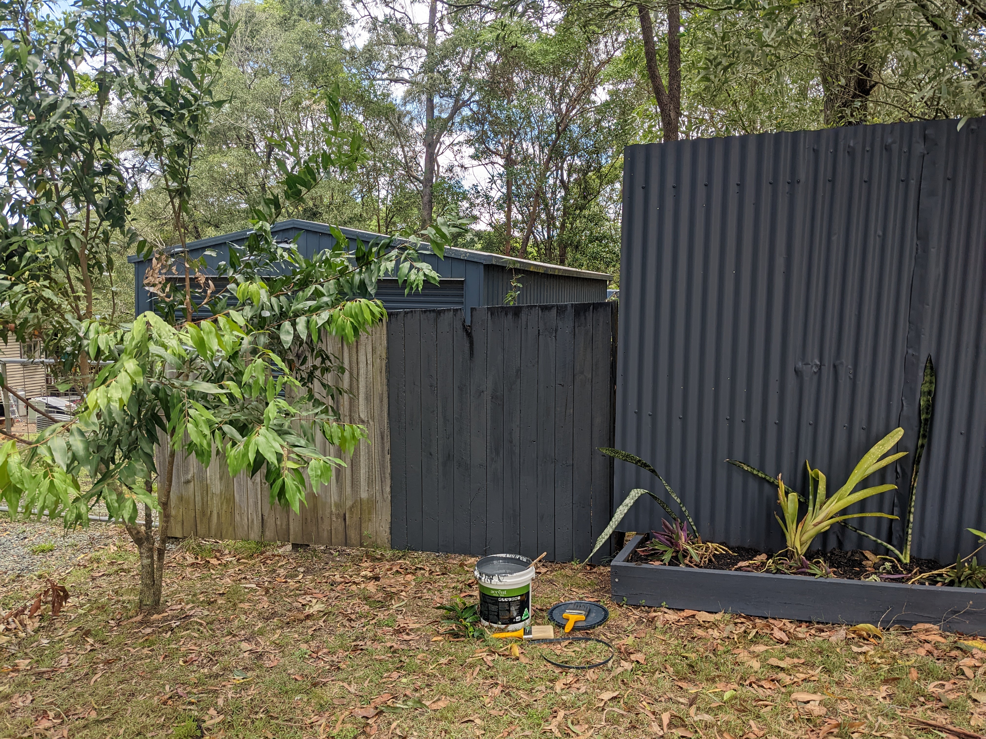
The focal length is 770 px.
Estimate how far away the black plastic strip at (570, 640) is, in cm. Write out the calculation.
Edge pixels: (541, 653), (613, 655)
True size ≈ 29.2 cm
Apparent size = √((613 − 541)² + (655 − 653)²) = 72 px
Depth = focal length × true size ÷ apparent size = 770 × 29.2 ÷ 72 = 312.3 cm
